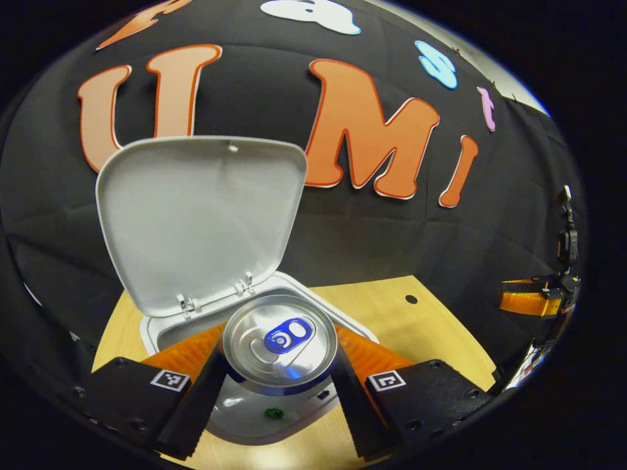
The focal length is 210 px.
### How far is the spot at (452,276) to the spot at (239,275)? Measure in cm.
About 110.3cm apart.

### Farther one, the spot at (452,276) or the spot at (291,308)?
The spot at (452,276) is farther.

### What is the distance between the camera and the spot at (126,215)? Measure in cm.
Roughly 10.9cm.

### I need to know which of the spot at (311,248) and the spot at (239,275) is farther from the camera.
The spot at (311,248) is further away.

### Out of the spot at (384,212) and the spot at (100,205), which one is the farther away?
The spot at (384,212) is the more distant one.

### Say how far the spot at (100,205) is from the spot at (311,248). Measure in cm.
They're about 50.1cm apart.

